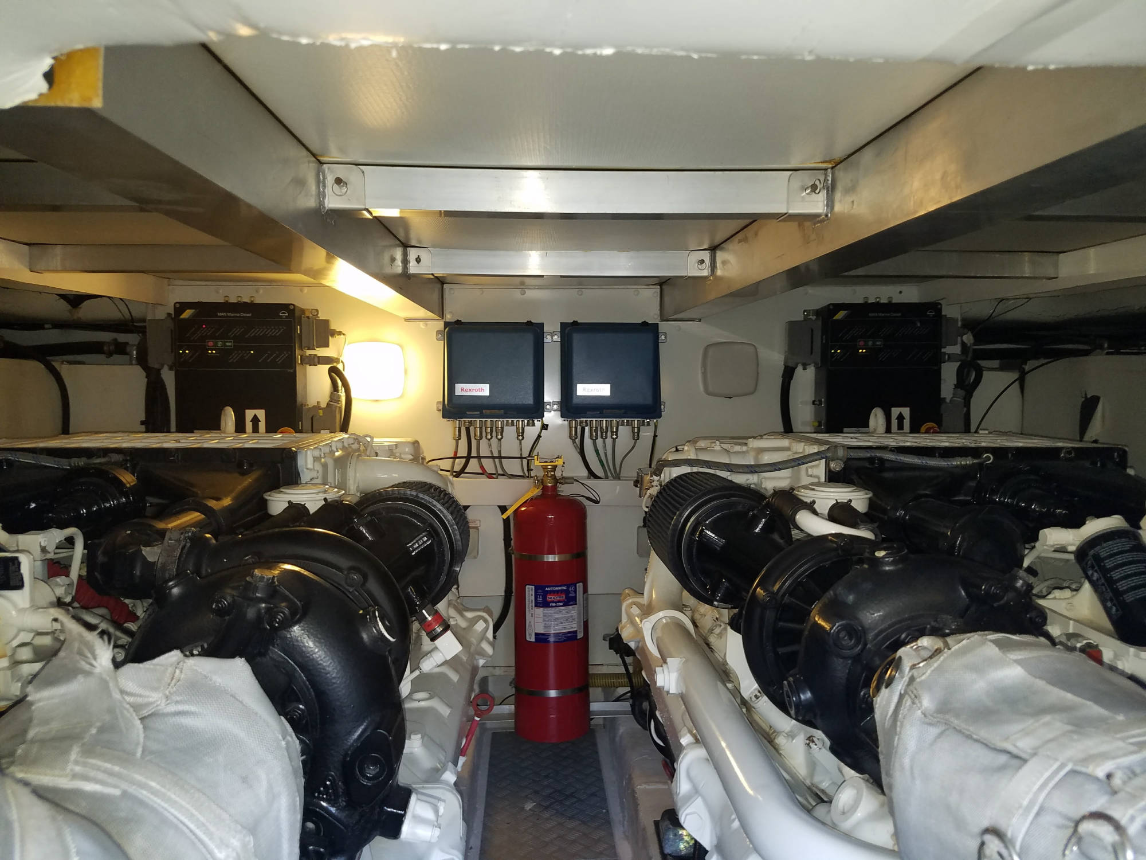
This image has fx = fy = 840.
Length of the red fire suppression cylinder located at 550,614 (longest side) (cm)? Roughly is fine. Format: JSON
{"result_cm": 69}
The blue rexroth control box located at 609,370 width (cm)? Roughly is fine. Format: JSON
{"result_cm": 25}
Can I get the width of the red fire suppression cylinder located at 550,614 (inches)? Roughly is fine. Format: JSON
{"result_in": 7}
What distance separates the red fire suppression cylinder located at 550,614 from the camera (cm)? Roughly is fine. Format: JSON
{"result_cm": 208}
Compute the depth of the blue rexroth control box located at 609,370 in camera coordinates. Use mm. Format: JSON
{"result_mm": 2164}
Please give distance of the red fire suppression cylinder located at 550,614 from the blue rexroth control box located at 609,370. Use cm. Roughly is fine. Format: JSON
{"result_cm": 63}
